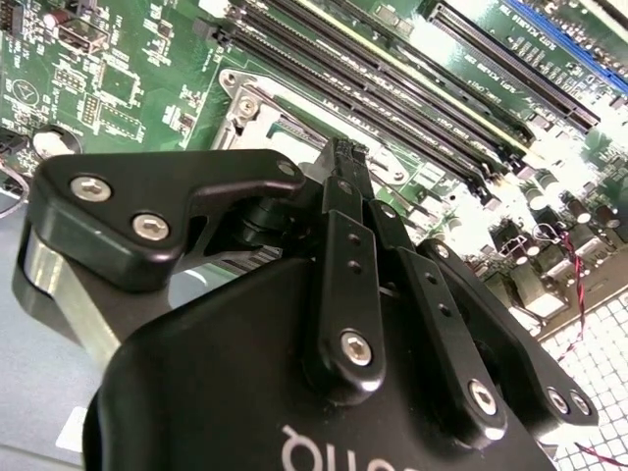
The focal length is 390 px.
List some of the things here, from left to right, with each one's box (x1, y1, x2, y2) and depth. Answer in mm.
1. green motherboard: [0, 0, 628, 277], 178 mm
2. red and black wire: [557, 232, 628, 468], 189 mm

